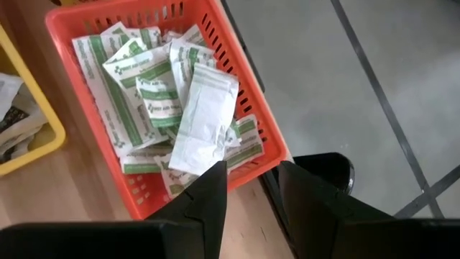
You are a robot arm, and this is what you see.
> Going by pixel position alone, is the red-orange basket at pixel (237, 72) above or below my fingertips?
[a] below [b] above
b
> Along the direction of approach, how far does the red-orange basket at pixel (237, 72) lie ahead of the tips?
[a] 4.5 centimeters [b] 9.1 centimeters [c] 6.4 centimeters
b
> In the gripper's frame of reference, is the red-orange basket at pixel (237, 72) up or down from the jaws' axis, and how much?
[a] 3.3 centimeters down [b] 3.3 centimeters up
b
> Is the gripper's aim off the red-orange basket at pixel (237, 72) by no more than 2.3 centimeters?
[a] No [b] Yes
a
